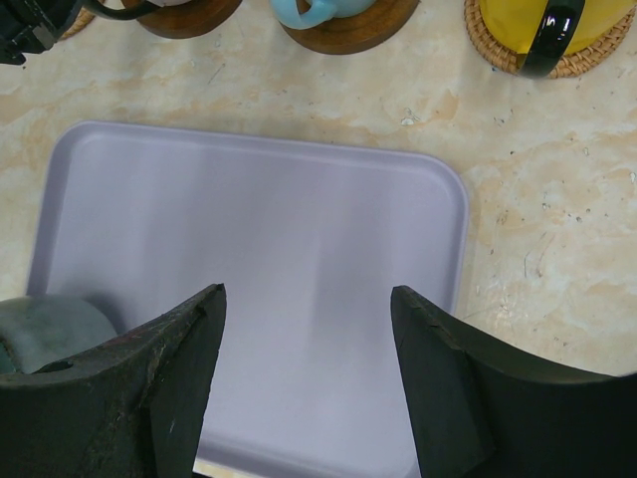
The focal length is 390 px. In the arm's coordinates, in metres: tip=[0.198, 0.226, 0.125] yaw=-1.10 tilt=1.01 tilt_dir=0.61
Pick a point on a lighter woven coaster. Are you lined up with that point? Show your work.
Lighter woven coaster: at (575, 64)
Spot straight below the gripper: (347, 294)
Gap right in the image ≈ 0.142 m
Gap up in the image ≈ 0.139 m
Image right, in the arm's axes = (cos(yaw), sin(yaw)) = (cos(-1.10), sin(-1.10)) = (0.454, -0.891)
Image up, in the arm's axes = (-sin(yaw), cos(yaw)) = (0.891, 0.454)
Move = gap right * image right + gap up * image up = 0.142 * (0.454, -0.891) + 0.139 * (0.891, 0.454) = (0.188, -0.063) m
Target = tip + move = (0.198, 0.226) + (0.188, -0.063) = (0.386, 0.163) m
Length of the move = sqrt(0.188^2 + (-0.063)^2) = 0.198 m
Lined up (within 0.02 m)? 0.198 >= 0.02, so no
